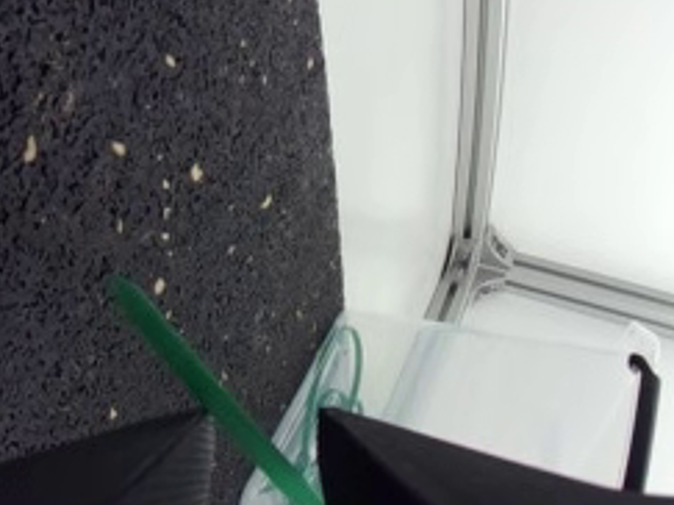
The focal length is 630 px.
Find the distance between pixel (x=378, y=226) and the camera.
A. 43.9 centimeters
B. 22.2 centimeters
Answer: A. 43.9 centimeters
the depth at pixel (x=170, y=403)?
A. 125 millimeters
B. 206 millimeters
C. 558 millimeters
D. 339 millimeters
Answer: B. 206 millimeters
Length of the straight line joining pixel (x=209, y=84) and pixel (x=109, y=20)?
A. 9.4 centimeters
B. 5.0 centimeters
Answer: B. 5.0 centimeters
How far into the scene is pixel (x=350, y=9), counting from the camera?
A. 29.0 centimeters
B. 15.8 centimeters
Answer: A. 29.0 centimeters
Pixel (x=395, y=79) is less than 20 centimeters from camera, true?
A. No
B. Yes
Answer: A. No
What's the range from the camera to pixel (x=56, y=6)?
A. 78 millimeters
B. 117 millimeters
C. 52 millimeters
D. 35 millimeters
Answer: B. 117 millimeters
